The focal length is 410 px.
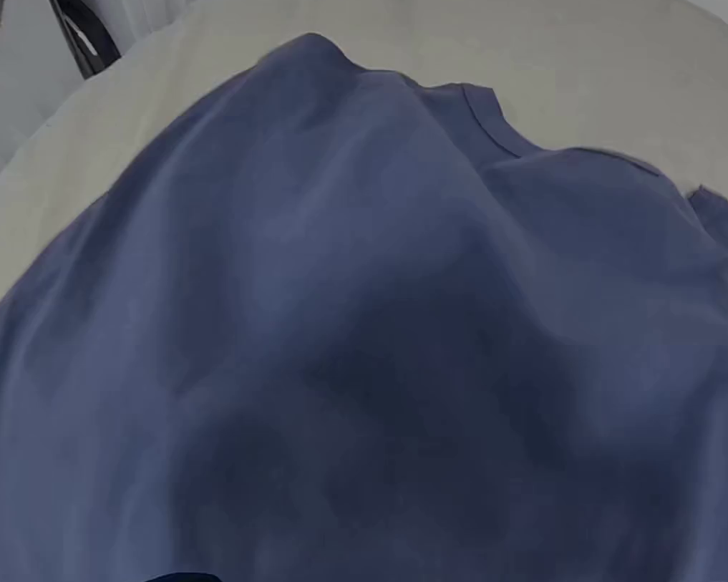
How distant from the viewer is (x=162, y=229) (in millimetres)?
193

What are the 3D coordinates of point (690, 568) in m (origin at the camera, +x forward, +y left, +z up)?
(0.080, -0.107, -0.089)

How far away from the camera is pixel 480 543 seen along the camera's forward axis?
4.01 inches

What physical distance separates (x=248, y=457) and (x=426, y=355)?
0.229 ft

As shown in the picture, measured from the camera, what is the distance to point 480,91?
22.6 centimetres

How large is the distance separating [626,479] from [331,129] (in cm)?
21.3

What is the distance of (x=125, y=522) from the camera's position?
11.8cm

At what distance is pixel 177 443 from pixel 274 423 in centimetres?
3.8

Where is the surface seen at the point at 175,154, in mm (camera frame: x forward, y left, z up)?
(227, 115, 85)

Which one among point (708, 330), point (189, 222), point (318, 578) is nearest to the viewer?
point (318, 578)

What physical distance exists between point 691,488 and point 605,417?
0.141 feet

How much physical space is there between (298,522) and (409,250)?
0.355 ft

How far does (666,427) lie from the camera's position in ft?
0.359

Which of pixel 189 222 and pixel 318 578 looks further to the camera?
pixel 189 222

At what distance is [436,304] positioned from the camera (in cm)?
14.6

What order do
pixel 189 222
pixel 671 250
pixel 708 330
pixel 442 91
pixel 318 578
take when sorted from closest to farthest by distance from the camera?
pixel 318 578
pixel 708 330
pixel 671 250
pixel 189 222
pixel 442 91

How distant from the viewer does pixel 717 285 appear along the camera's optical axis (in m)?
0.139

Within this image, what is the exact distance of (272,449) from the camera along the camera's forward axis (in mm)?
126

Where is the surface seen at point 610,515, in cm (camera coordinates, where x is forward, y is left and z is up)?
(9.8, -7.8, -7.0)

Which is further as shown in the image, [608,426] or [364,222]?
[364,222]

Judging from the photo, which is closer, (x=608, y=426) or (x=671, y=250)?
(x=608, y=426)

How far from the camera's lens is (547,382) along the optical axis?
0.402ft

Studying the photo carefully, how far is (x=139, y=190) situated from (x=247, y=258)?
10.3 centimetres
